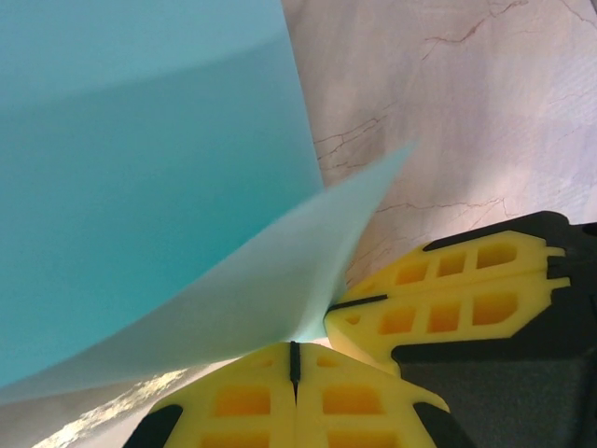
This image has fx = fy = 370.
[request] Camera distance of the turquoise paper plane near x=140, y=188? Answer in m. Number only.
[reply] 0.07
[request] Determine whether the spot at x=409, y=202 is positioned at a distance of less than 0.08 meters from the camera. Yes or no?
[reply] no
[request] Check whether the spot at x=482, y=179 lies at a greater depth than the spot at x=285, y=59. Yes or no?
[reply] yes
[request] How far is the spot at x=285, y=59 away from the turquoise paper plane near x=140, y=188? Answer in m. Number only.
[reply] 0.04
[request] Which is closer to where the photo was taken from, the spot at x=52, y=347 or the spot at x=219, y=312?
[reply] spot at x=52, y=347
